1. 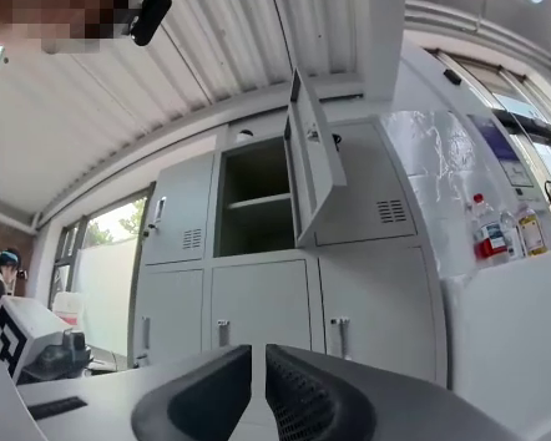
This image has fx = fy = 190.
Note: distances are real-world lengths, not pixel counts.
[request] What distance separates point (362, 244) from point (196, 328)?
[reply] 0.49m
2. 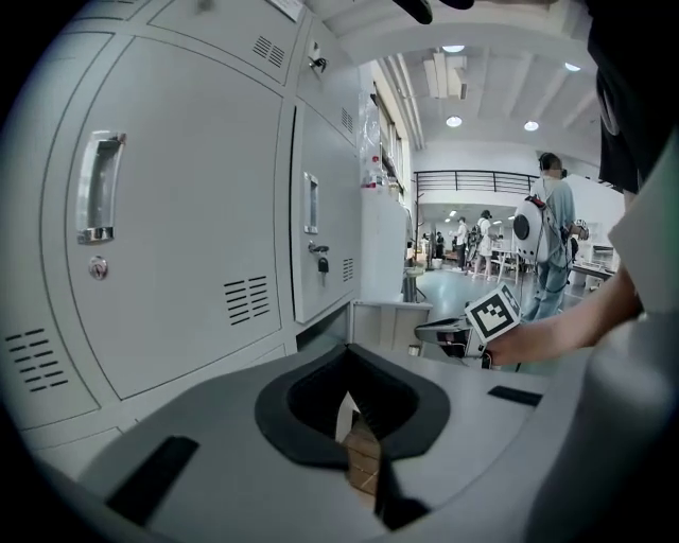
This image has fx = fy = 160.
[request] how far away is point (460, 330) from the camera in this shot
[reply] 0.23m
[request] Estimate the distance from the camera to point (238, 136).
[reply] 0.16m
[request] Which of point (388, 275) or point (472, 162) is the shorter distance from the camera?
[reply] point (388, 275)
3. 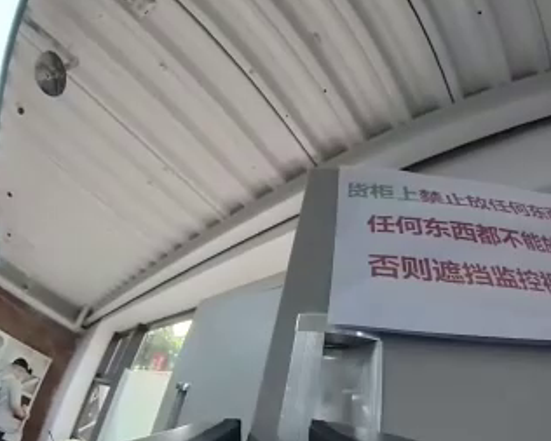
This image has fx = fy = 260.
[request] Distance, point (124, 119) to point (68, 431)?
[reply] 3.64m
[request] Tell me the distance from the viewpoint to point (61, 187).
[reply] 1.88m
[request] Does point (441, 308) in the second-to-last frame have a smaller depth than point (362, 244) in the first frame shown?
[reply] no
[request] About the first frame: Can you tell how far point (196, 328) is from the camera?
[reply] 0.44m
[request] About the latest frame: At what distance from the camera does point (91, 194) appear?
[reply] 1.88m
